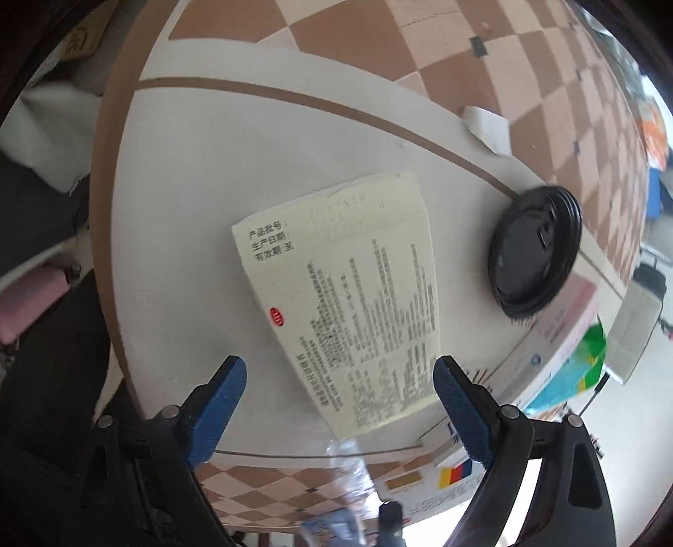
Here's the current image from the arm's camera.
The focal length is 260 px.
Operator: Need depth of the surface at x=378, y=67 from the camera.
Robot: 3.4 inches
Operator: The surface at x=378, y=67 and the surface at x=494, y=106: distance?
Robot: 3.0 inches
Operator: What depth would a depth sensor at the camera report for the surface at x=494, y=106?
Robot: 4.1 inches
